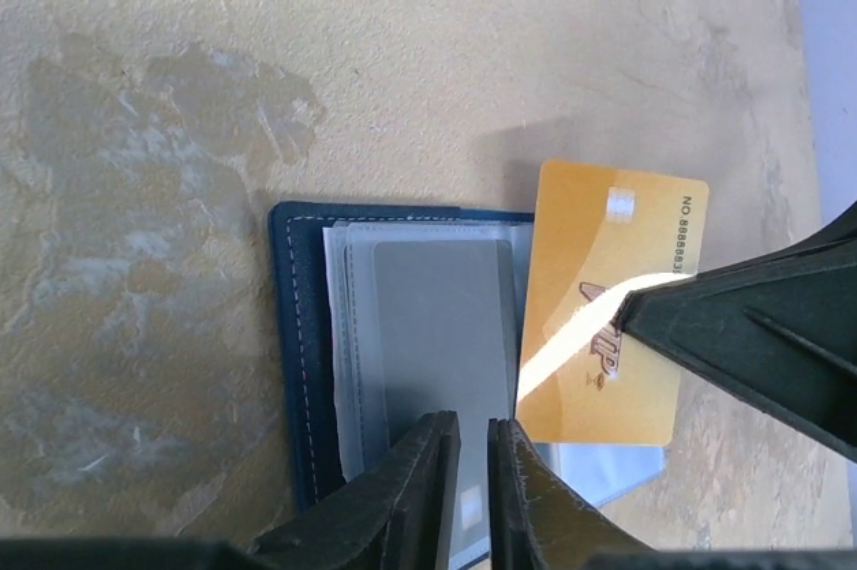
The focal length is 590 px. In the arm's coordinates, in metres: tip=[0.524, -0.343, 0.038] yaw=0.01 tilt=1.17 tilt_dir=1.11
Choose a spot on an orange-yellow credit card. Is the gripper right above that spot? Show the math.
Orange-yellow credit card: at (618, 217)
Spot straight below the gripper: (416, 424)
Error right in the picture ≈ 0.045 m
Error up in the picture ≈ 0.062 m
Picture right, in the arm's axes = (cos(yaw), sin(yaw)) = (cos(0.01), sin(0.01)) = (1.000, 0.010)
Picture up, in the arm's axes = (-sin(yaw), cos(yaw)) = (-0.010, 1.000)
Move = error right × picture right + error up × picture up = 0.045 × (1.000, 0.010) + 0.062 × (-0.010, 1.000) = (0.044, 0.062) m
New position = tip + move = (0.524, -0.343) + (0.044, 0.062) = (0.568, -0.281) m
Distance to move = √(0.044² + 0.062²) = 0.076 m
Lined up (within 0.02 m)? 0.076 ≥ 0.02, so no
